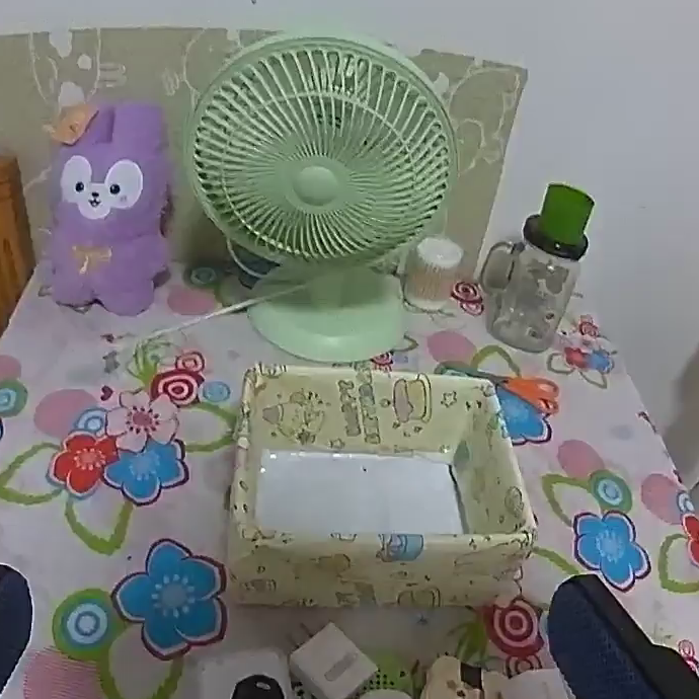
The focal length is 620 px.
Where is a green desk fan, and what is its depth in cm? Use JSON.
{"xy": [320, 147], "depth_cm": 42.9}
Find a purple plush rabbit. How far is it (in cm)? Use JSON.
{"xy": [106, 242], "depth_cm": 60.7}
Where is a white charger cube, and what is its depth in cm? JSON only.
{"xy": [326, 664], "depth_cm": 37.1}
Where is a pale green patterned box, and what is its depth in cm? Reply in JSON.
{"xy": [292, 407], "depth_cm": 49.2}
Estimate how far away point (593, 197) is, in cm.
69.3
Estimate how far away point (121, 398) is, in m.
0.569
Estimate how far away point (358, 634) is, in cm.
41.9
